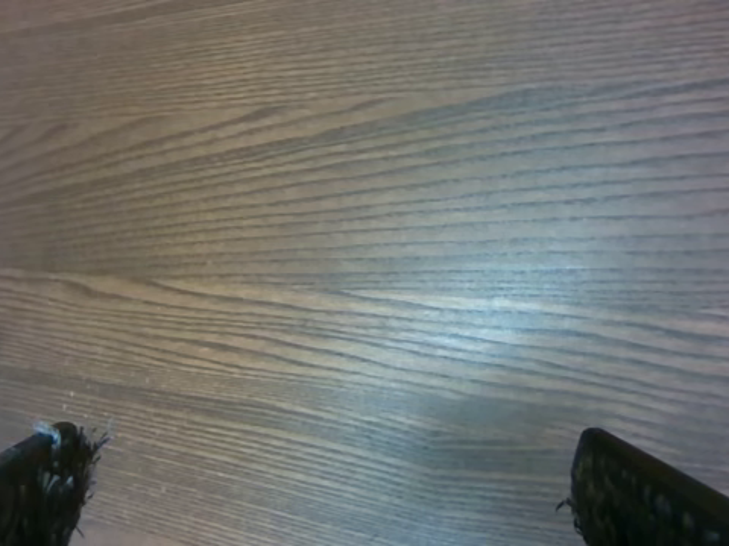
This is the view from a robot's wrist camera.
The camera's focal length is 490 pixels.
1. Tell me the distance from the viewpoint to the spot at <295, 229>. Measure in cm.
The camera sees the spot at <295, 229> at a depth of 30.6 centimetres.
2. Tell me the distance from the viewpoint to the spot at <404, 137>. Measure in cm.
The camera sees the spot at <404, 137> at a depth of 29.7 centimetres.
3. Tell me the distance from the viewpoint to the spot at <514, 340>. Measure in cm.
The camera sees the spot at <514, 340> at a depth of 26.3 centimetres.
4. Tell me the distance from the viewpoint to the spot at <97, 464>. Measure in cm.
The camera sees the spot at <97, 464> at a depth of 31.9 centimetres.
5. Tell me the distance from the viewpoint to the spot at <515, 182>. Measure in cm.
The camera sees the spot at <515, 182> at a depth of 27.5 centimetres.
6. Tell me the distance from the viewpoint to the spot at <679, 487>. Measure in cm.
The camera sees the spot at <679, 487> at a depth of 7.3 centimetres.
